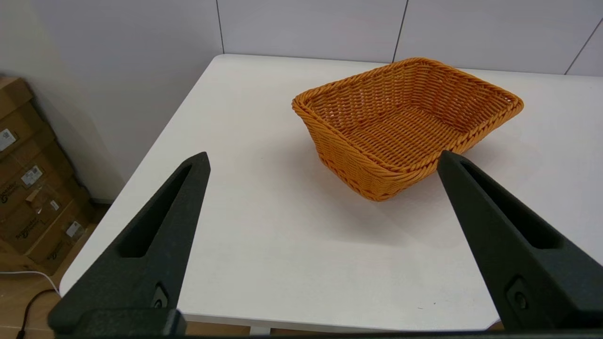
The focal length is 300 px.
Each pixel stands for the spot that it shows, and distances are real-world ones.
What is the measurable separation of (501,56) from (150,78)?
0.782 metres

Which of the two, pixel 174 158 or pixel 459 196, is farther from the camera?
pixel 174 158

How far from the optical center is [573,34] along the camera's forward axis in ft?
1.977

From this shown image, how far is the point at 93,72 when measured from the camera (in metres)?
0.705

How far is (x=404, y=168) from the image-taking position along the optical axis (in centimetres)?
30.9

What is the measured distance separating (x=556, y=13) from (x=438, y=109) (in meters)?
0.327

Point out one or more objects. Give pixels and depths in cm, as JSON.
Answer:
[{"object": "basket", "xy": [404, 123], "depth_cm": 50.3}]

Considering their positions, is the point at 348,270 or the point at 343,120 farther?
the point at 343,120

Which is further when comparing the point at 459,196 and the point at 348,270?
the point at 348,270

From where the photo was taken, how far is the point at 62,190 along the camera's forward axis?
3.188 feet

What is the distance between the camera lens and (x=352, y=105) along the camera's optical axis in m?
0.466

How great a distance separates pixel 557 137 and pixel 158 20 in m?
0.763

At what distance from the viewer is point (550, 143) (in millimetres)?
482

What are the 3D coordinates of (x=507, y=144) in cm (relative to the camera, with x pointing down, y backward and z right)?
(-4.5, -47.2, 31.6)

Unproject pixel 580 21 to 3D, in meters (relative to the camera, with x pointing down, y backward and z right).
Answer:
(-0.295, -0.586, 0.531)

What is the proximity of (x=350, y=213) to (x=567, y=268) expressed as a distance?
28.3cm

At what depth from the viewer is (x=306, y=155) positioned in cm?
41.8

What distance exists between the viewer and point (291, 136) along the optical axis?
1.462 feet
